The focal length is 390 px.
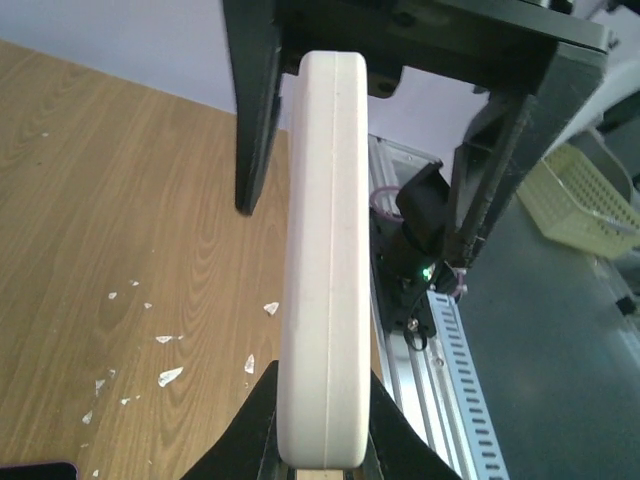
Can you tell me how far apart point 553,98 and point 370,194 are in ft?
1.58

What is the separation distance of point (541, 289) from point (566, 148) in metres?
0.46

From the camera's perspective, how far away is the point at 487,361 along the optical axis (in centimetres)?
48.0

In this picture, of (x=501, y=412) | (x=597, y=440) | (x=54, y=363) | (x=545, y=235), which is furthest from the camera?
(x=545, y=235)

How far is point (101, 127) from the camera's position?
47.5 centimetres

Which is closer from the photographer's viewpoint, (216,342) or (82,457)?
(82,457)

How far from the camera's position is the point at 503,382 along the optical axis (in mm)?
468

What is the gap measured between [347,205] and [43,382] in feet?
1.08

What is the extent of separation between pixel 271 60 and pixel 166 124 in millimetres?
458

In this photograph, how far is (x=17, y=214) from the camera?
14.25 inches

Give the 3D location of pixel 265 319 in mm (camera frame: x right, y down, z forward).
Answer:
(-54, 76, 397)

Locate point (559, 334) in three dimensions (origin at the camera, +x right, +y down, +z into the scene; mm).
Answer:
(355, 133, 572)

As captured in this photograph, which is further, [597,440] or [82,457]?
[597,440]

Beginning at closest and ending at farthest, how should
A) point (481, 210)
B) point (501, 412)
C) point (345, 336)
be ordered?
1. point (345, 336)
2. point (481, 210)
3. point (501, 412)

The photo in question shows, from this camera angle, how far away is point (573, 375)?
0.53 meters

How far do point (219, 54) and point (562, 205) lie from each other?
0.63 meters

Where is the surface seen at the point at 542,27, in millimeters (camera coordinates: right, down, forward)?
(70, -67, 120)

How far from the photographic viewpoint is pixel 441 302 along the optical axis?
51.4cm

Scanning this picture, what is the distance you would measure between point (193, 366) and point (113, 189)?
0.22 meters

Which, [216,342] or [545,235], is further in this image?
[545,235]

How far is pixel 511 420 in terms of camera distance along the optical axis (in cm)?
43.8

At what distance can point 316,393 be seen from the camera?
2.21 inches

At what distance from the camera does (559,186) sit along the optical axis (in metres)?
0.70
